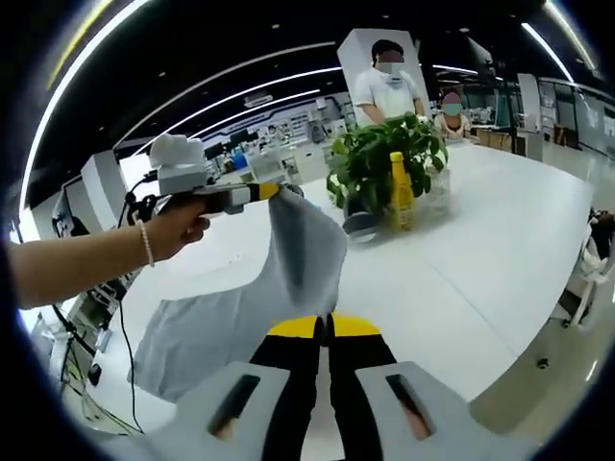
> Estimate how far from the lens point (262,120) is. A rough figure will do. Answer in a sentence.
Seen from the camera, point (262,120) lies at a depth of 536 centimeters.
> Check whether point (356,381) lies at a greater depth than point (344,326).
No
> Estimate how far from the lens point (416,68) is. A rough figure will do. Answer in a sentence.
The photo places point (416,68) at a depth of 243 centimeters.
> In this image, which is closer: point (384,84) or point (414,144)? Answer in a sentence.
Comparing how far point (384,84) and point (414,144) are from the camera, the nearer is point (414,144).
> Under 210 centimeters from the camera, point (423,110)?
Yes
